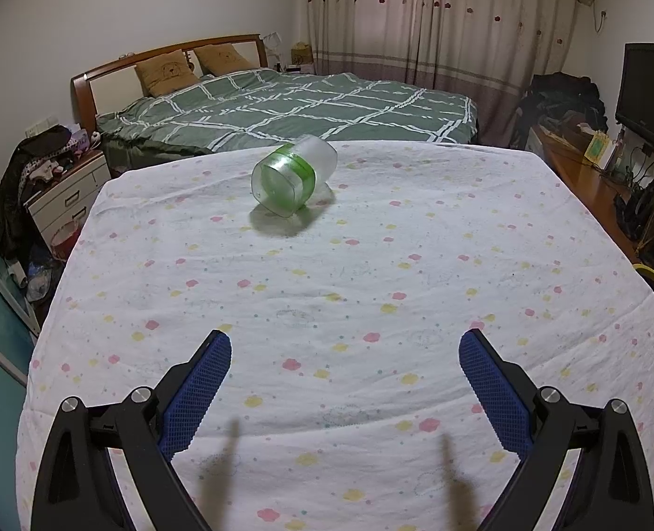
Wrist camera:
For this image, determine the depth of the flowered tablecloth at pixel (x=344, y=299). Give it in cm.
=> 18.3 cm.
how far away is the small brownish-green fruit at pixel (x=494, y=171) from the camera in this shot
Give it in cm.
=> No small brownish-green fruit visible.
